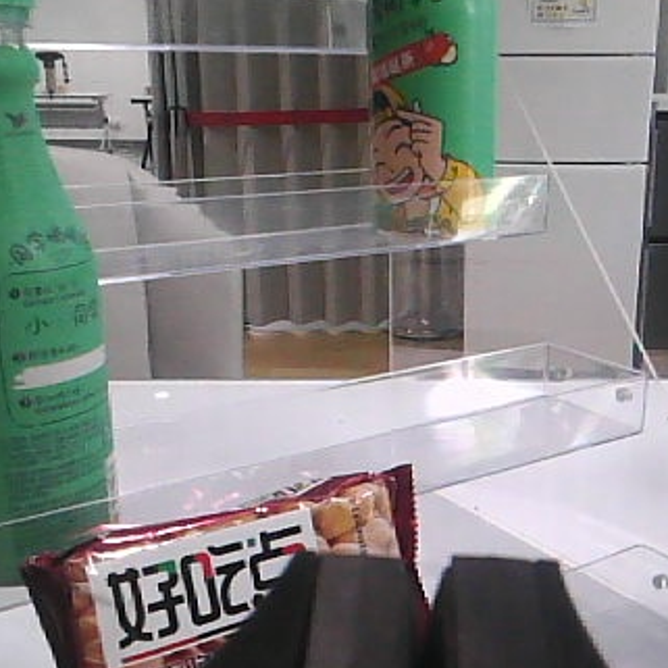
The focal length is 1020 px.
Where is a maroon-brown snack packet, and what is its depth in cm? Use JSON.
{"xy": [140, 604], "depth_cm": 32.9}
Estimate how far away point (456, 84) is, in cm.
49.7
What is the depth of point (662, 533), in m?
0.641
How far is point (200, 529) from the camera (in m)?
0.344
